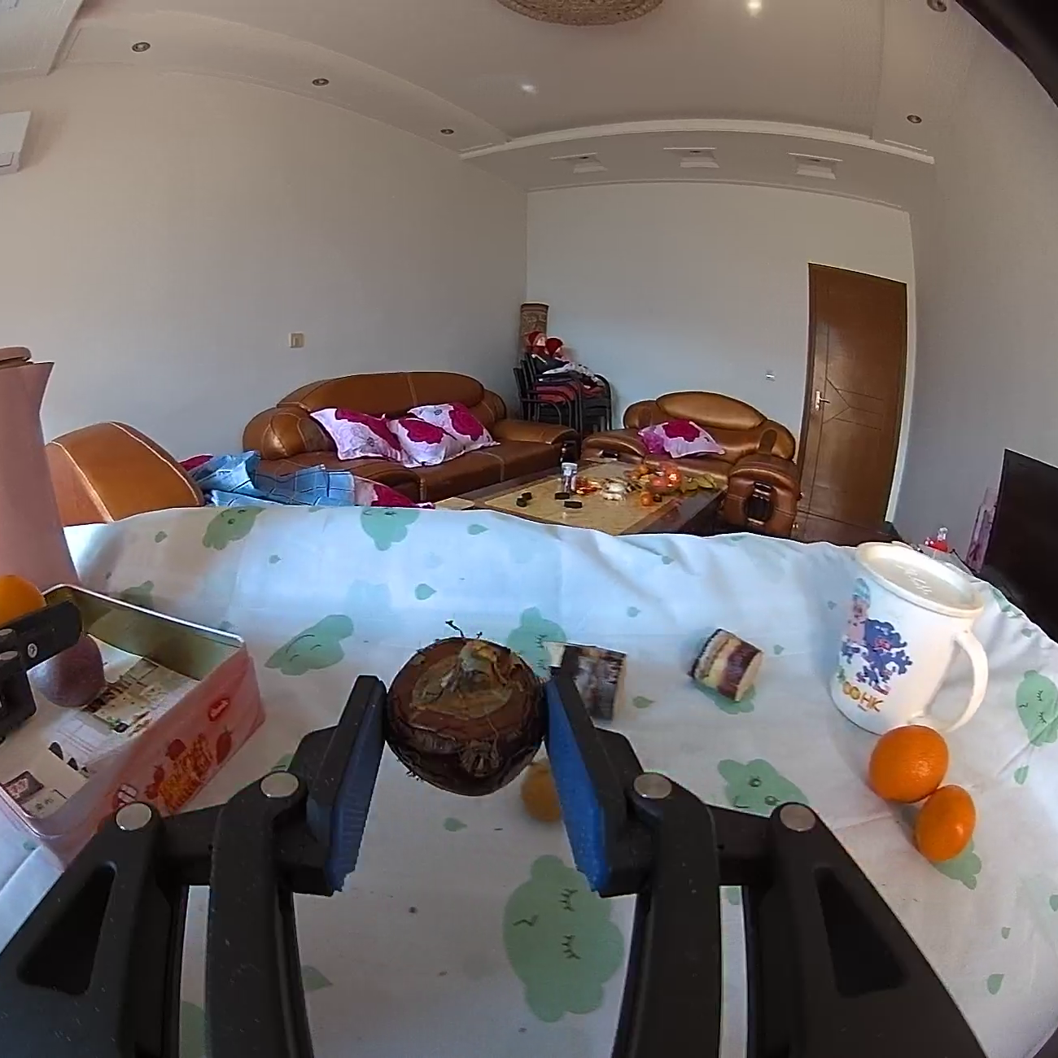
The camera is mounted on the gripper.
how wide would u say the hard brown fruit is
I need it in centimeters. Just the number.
3.8
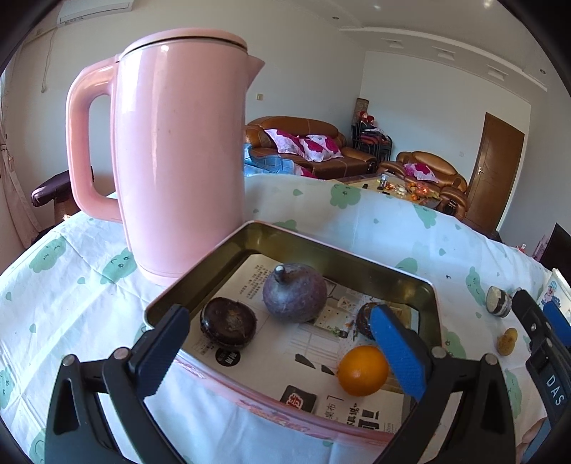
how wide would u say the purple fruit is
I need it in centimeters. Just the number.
5.1
